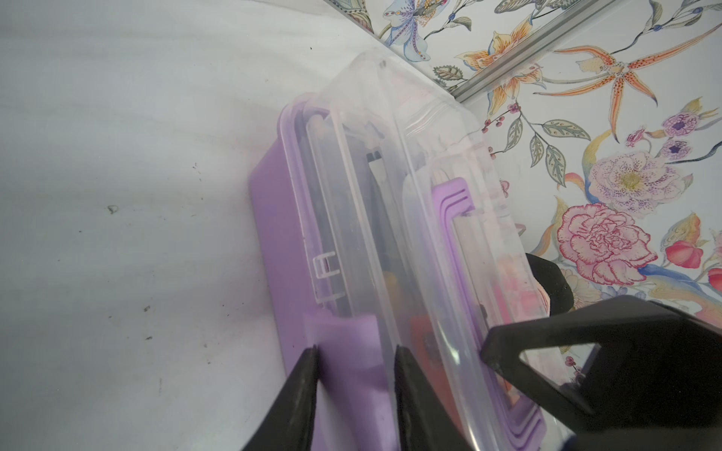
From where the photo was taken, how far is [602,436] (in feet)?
0.215

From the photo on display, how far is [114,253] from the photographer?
12.9 centimetres

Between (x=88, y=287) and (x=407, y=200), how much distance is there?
0.505ft

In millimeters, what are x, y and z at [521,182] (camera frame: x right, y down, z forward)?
(389, -83, 601)

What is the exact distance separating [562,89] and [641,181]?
227 mm

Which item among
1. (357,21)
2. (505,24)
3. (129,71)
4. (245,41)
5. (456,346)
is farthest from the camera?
(505,24)

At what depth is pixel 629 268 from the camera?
48.0 centimetres

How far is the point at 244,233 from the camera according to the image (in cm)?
17.7

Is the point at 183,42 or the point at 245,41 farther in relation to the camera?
the point at 245,41

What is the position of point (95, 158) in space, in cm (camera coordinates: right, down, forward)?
(-13.9, -3.0, 13.4)

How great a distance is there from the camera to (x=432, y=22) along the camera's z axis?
18.30 inches

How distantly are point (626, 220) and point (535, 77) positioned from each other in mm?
338

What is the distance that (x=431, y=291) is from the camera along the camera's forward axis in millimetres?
109

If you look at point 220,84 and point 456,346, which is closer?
point 456,346

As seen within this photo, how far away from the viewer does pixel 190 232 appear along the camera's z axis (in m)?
0.155

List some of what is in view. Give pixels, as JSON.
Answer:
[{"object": "purple latch", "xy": [343, 335]}]

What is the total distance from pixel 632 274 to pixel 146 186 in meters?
0.731

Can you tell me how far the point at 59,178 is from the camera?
123mm
